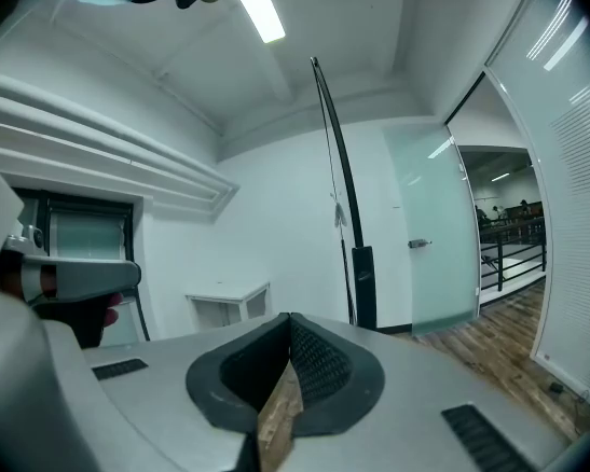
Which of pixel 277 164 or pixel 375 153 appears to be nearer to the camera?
pixel 375 153

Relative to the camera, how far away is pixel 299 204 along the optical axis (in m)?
1.896

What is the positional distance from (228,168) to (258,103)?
1216 millimetres

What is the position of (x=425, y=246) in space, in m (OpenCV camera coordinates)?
(1.397, 0.116, 1.488)

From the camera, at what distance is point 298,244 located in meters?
1.893

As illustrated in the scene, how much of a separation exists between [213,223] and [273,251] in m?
1.058

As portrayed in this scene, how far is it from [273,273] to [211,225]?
1165 mm

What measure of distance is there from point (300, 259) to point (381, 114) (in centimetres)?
213.0

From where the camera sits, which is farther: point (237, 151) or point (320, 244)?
point (237, 151)

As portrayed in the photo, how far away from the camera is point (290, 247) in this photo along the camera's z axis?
6.291 feet

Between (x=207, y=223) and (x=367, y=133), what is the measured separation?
95.64 inches

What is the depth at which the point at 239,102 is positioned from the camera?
2.061 m

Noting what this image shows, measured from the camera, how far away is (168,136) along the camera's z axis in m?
1.477

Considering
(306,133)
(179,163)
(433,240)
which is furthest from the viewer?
(306,133)

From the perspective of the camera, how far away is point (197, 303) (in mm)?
1747

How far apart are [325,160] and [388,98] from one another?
4.443 feet

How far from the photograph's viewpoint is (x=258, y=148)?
209.0cm

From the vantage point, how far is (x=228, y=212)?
7.163 ft

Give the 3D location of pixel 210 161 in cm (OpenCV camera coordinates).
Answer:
(-128.7, -115.1, 218.6)

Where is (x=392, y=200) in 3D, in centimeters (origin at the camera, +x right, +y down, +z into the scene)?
(105.2, -37.4, 160.3)

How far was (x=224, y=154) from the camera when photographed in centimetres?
232.8

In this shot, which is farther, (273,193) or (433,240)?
(273,193)

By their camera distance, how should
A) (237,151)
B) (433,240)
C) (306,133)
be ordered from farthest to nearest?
(237,151), (306,133), (433,240)
